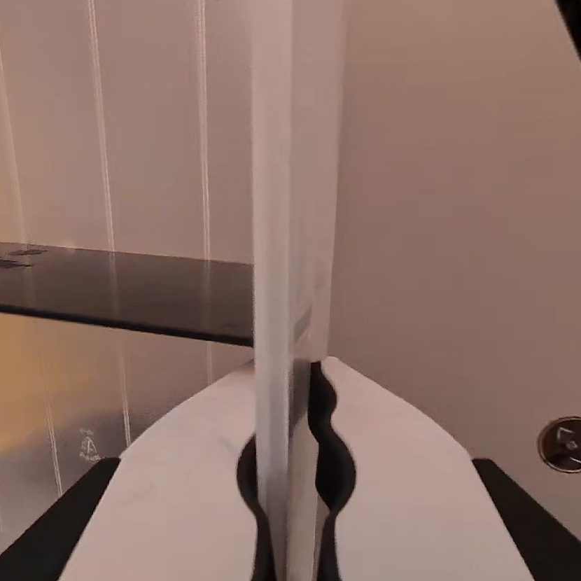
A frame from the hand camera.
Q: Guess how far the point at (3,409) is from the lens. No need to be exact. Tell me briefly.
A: The depth is 19cm.
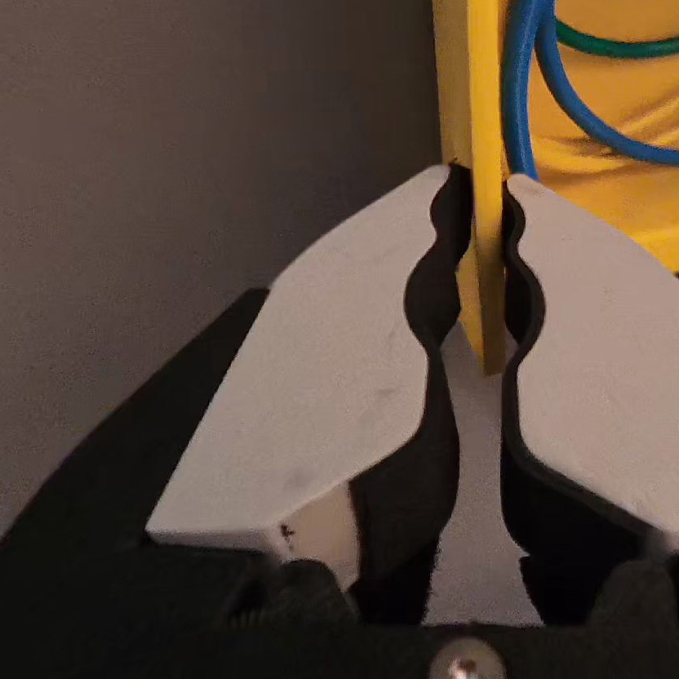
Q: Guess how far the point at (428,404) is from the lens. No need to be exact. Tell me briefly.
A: The depth is 8cm.
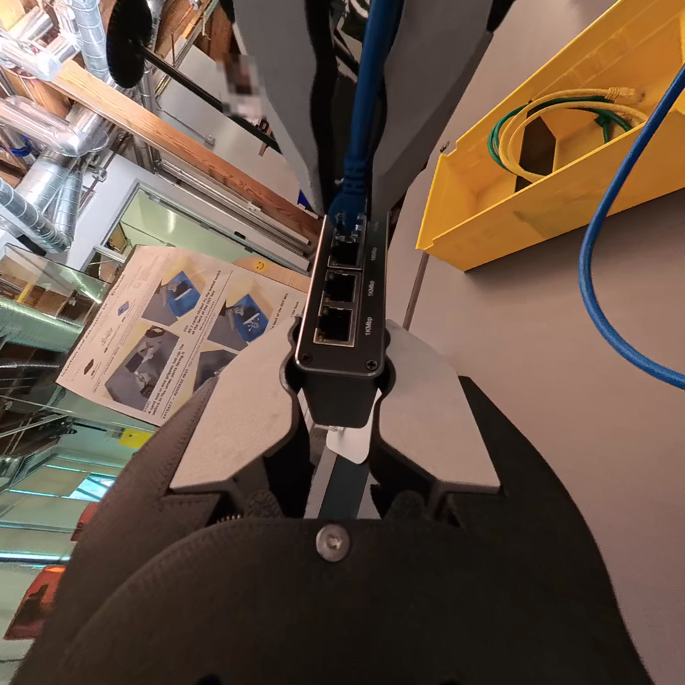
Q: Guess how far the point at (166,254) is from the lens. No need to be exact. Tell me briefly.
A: The depth is 51cm.
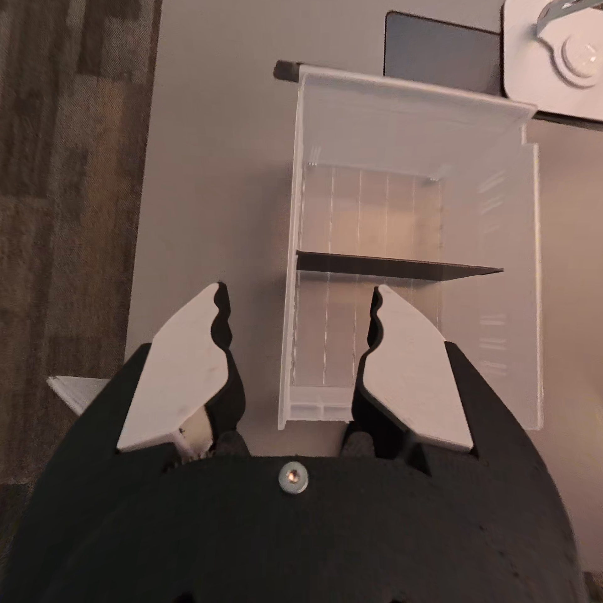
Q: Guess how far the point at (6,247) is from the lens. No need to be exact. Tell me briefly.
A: The depth is 92cm.
